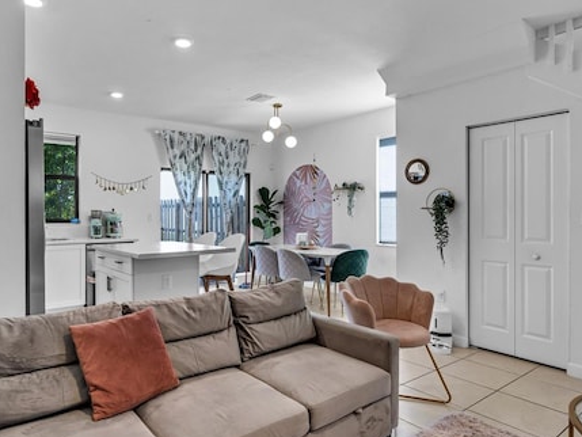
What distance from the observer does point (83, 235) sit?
17.7 feet

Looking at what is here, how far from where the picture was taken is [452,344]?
4054mm

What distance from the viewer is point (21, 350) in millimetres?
1593

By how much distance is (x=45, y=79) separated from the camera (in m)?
4.11

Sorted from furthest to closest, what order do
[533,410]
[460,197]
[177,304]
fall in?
[460,197] → [533,410] → [177,304]

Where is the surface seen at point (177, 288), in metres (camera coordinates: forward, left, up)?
(3.49, 1.01, -0.61)

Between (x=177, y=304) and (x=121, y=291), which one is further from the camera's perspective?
(x=121, y=291)

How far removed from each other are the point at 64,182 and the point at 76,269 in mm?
1279

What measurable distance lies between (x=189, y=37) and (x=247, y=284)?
452 centimetres

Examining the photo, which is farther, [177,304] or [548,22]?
[548,22]

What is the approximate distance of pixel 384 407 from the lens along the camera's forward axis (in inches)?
89.9

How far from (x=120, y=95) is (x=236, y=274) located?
150 inches

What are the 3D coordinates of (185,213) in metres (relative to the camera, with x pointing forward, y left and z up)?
(6.48, 1.75, 0.08)

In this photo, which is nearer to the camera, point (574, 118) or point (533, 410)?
point (533, 410)

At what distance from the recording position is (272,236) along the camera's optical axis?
7.52 meters

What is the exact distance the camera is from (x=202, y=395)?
1866 mm

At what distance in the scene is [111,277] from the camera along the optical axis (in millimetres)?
3610

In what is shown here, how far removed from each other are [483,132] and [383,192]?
2.28 m

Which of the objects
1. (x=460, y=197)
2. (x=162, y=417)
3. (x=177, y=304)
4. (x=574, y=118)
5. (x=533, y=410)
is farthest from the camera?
(x=460, y=197)

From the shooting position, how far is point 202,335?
2213mm

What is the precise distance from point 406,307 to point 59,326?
95.0 inches

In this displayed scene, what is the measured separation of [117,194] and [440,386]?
15.6ft

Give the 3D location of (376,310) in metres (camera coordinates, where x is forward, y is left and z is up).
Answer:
(3.23, -0.64, -0.70)
